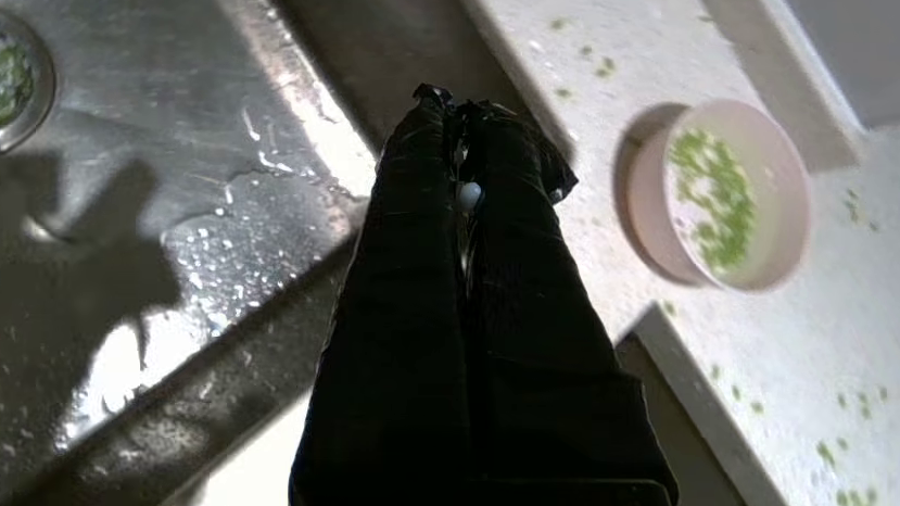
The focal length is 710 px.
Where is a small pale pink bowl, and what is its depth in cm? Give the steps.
Location: (733, 121)
Edges: (718, 100), (718, 285)
Size in the image = 285 - 100 = 185 px
Physical size ≈ 11.5 cm
Depth = focal length · physical size / size in the image = 710 · 11.5 / 185 = 44.1 cm
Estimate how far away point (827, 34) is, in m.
0.465
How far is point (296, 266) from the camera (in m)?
0.586
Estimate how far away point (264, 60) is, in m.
0.599
